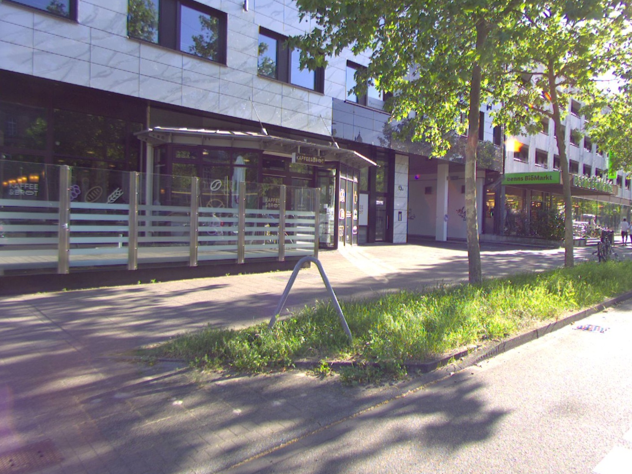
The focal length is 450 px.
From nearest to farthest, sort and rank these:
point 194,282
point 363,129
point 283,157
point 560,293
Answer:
point 560,293 < point 194,282 < point 283,157 < point 363,129

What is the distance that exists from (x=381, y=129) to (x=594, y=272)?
11093 mm

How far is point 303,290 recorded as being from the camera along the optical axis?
331 inches

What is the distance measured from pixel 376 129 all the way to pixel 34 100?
39.2 ft

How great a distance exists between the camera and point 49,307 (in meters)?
6.56

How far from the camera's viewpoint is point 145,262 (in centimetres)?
900

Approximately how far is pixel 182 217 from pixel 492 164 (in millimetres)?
21014

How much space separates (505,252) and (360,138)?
24.1ft

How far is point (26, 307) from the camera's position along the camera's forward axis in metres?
6.61

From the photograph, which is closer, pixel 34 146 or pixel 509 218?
pixel 34 146

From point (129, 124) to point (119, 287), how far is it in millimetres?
7644

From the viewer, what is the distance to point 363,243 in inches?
759

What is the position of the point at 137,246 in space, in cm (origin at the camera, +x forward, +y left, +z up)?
(1073, 419, -21)

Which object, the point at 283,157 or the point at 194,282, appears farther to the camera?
the point at 283,157

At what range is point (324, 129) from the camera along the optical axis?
54.8 ft

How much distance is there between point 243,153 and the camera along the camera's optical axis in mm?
13783

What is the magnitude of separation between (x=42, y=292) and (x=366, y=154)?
15003 millimetres

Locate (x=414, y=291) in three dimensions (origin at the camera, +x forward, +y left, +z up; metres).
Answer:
(7.83, -1.73, -0.92)

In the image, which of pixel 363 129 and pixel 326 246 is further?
pixel 363 129

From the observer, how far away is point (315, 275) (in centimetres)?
1022

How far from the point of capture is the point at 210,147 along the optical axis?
1329 centimetres

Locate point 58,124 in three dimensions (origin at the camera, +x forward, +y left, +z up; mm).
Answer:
(12988, 7340, 3105)

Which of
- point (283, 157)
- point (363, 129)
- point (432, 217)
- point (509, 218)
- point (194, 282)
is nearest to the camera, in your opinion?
point (194, 282)
